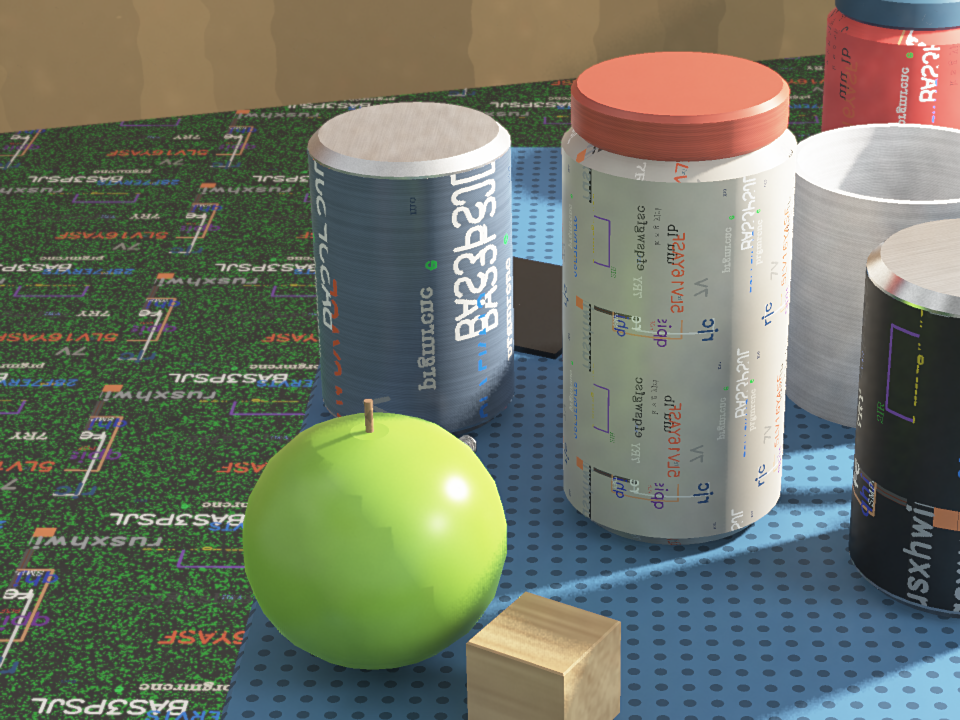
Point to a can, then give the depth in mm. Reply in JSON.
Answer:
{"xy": [414, 262], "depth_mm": 745}

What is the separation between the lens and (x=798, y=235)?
775 millimetres

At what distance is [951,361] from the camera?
62.3cm

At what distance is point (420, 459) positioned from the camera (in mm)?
616

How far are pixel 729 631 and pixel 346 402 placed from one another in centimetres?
19.0

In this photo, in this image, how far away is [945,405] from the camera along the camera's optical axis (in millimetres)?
629

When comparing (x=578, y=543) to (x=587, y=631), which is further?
(x=578, y=543)

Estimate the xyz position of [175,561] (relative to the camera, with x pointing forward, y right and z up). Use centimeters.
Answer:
(242.1, -35.2, -23.3)

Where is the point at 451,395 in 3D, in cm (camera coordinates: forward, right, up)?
(77.0, -1.0, -1.3)

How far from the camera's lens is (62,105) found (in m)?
3.813

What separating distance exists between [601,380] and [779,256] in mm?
70

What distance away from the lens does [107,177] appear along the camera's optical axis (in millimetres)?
3584

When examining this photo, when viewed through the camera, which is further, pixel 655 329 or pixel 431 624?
pixel 655 329

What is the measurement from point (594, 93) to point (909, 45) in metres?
0.309

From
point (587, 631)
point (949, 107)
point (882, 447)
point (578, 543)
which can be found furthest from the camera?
point (949, 107)

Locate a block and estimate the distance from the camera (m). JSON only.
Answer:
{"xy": [544, 664], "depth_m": 0.586}

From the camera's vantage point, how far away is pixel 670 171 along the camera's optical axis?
0.647 metres

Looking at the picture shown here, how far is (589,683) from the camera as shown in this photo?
0.597 meters

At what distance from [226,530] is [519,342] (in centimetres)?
167.7
